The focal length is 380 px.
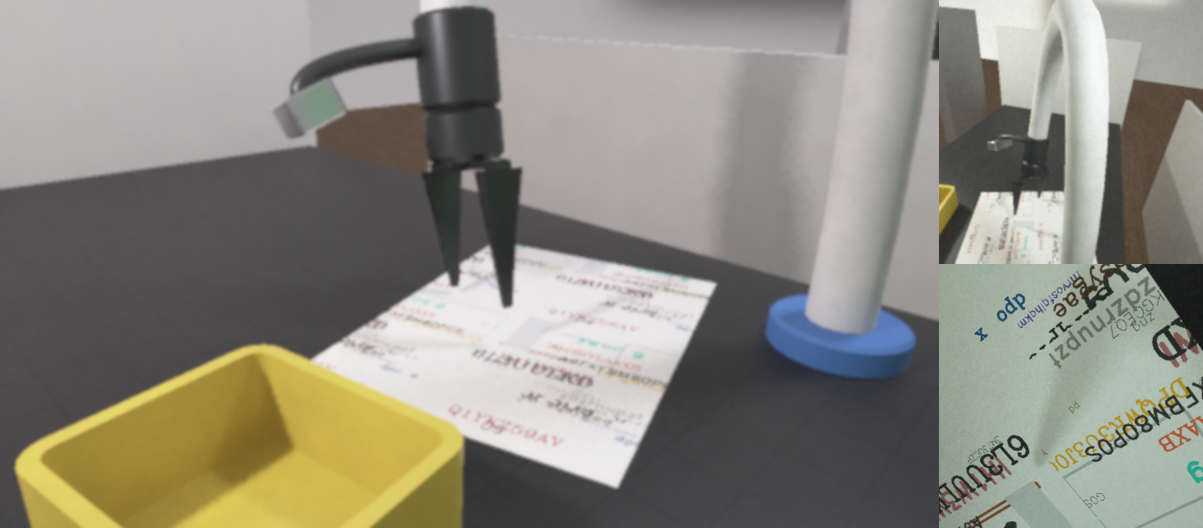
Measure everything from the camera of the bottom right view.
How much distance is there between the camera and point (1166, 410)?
0.487 ft

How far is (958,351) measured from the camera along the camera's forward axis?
0.166 m

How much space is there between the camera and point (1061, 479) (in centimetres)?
17.5

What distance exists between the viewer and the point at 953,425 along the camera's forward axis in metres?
0.182

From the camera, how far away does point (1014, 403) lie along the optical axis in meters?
0.168

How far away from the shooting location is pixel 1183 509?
0.163 meters

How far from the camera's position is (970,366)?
0.549 feet
